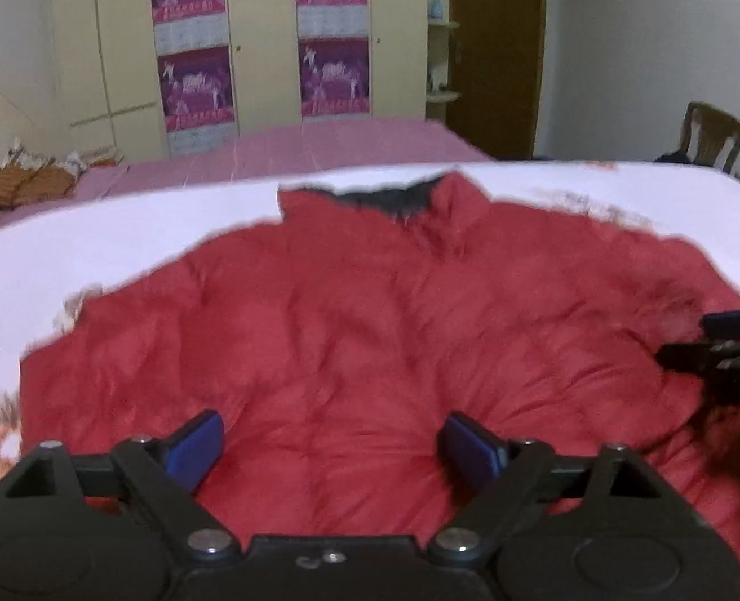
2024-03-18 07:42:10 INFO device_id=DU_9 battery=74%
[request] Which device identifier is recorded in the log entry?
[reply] The recorded device identifier is DU_9.
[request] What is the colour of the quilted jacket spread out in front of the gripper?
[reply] Red
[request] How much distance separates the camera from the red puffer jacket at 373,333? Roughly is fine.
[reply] 22cm
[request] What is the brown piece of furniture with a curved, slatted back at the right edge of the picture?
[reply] A wooden chair
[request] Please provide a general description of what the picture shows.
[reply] A red puffer jacket is spread out on a white surface in front of a black gripper, with a pink-covered surface, pale cupboards and a chair in the background.
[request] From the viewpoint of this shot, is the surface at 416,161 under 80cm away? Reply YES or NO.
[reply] NO
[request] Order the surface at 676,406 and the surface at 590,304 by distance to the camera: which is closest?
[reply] The surface at 676,406
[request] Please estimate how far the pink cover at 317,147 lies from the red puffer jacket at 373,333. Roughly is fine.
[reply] 141cm
